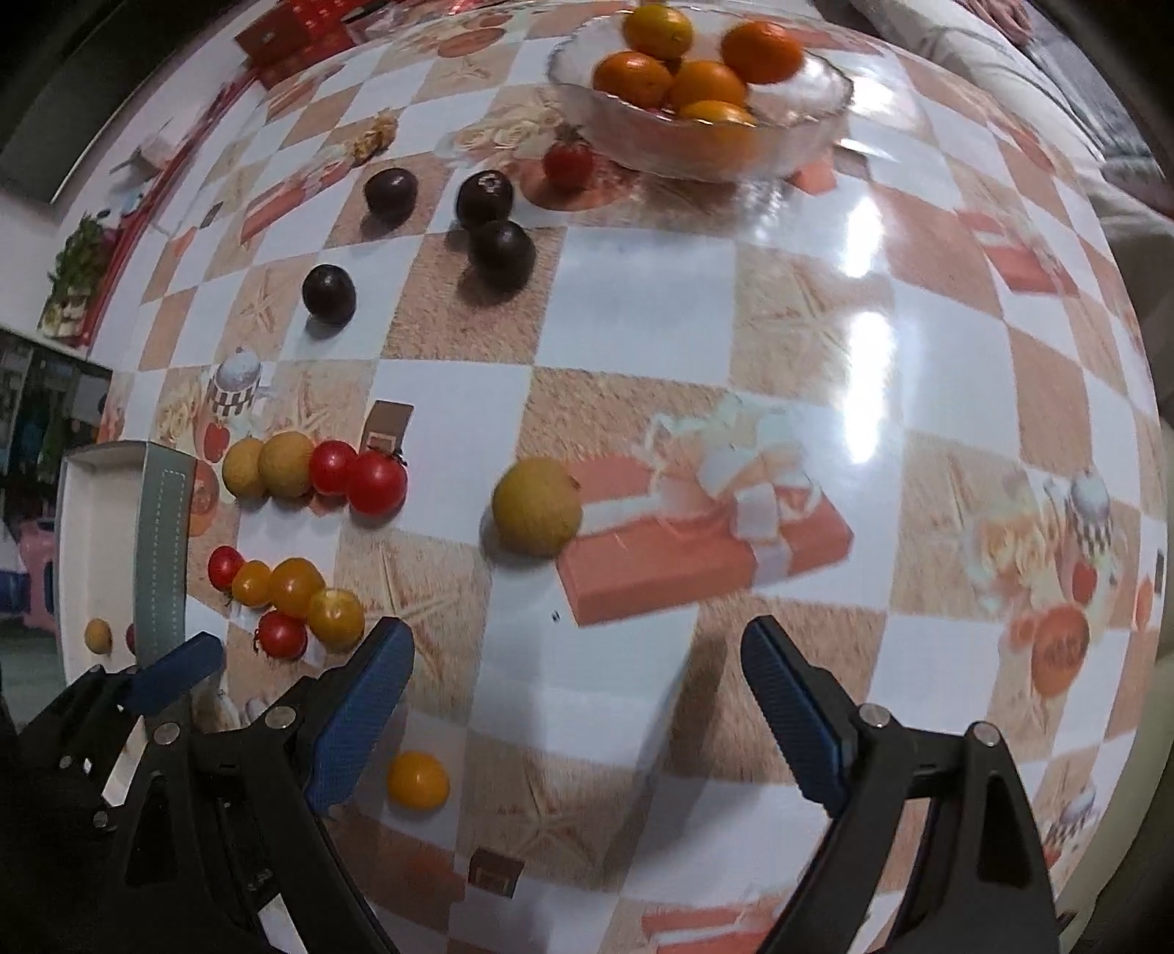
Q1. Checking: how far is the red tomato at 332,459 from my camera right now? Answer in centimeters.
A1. 14.4 centimeters

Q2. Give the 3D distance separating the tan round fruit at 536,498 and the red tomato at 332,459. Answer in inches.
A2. 3.2 inches

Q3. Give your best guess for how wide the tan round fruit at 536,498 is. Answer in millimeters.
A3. 25 millimeters

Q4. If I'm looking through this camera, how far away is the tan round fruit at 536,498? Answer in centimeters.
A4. 12.2 centimeters

